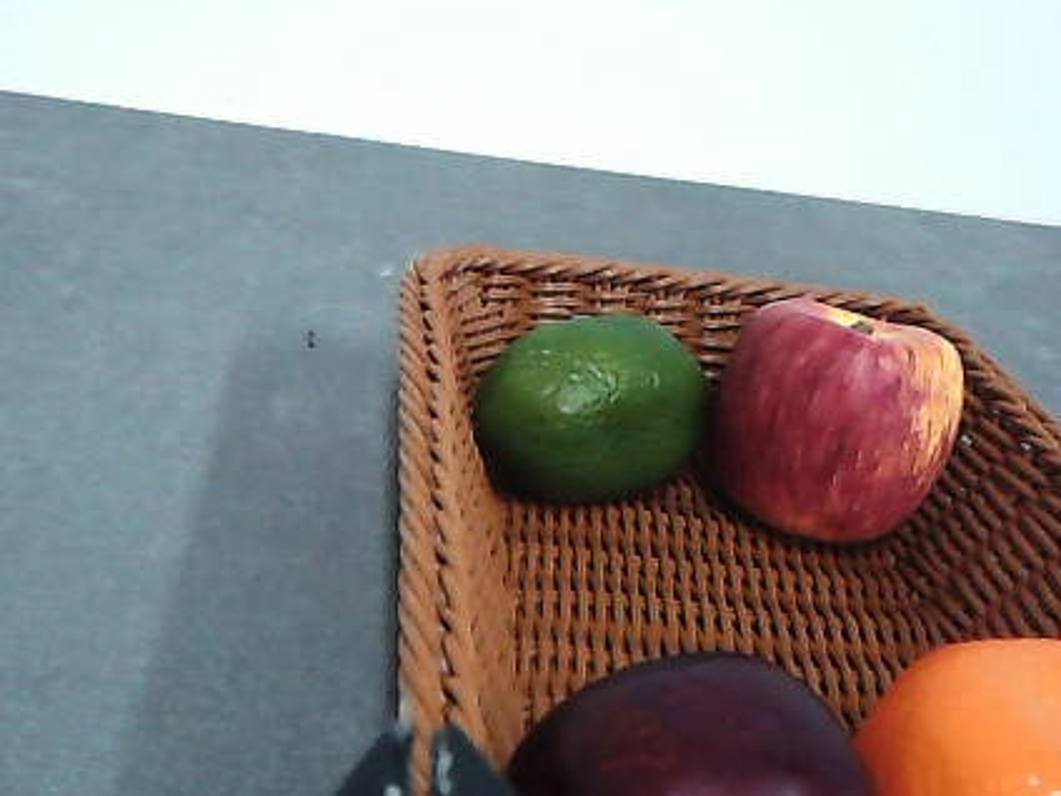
Operator: Suppose the orange @ <1032, 764> is rotated so it points at the green fruit @ <591, 401>. Does it then point right or left in the camera's view?
Robot: Left.
Operator: If the camera faces along -z, as in OpenGL, which would have the smaller z coordinate, the green fruit @ <591, 401> or the dark red apple @ <696, 779>?
Robot: The green fruit.
Operator: With x increasing toward the image's left edge, which of the green fruit @ <591, 401> or the orange @ <1032, 764> has the larger x?
Robot: The green fruit.
